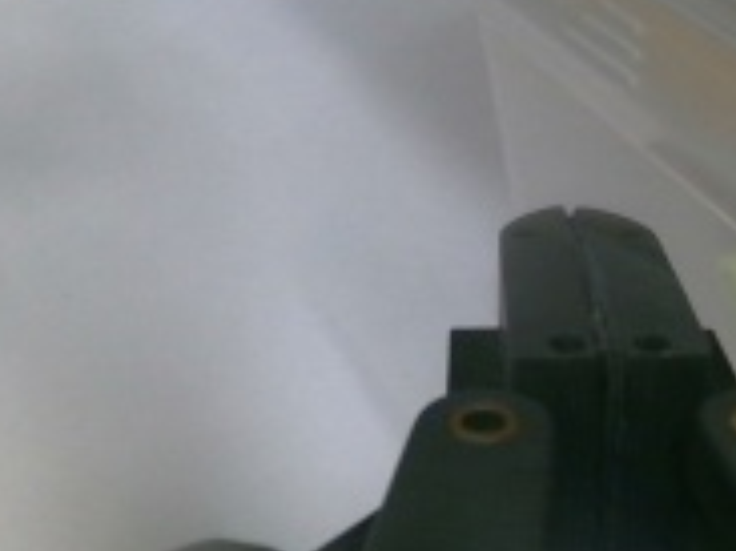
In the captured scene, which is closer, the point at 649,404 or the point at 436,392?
the point at 649,404

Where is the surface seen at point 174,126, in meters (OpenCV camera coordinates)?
(-0.057, -0.045, 0.272)

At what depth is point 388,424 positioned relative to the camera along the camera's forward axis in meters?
0.177

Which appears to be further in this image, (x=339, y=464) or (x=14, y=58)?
(x=14, y=58)

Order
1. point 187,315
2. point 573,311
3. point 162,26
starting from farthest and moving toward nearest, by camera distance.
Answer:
1. point 162,26
2. point 187,315
3. point 573,311

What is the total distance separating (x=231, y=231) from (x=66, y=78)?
0.114 m

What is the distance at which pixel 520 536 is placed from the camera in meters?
0.058

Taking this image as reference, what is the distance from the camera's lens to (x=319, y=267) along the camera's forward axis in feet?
0.703

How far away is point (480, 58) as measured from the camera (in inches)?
10.46

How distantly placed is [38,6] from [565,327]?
323mm

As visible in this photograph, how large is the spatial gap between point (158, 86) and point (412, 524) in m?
0.252

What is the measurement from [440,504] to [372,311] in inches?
5.42

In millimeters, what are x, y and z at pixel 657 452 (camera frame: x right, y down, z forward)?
(26, 16, 76)

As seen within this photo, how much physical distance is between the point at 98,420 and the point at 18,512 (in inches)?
0.89

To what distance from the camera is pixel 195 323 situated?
0.209 meters

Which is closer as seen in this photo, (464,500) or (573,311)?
(464,500)

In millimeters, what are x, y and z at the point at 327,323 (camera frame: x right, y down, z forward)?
(-8, 11, 200)

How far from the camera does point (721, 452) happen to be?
0.219 feet

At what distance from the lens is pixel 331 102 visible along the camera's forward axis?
0.864 feet

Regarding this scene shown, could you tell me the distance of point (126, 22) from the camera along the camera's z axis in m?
0.328

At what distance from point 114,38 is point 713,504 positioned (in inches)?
11.72

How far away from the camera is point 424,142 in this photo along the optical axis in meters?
0.240

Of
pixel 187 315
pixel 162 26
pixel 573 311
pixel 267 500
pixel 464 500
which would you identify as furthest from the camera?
pixel 162 26
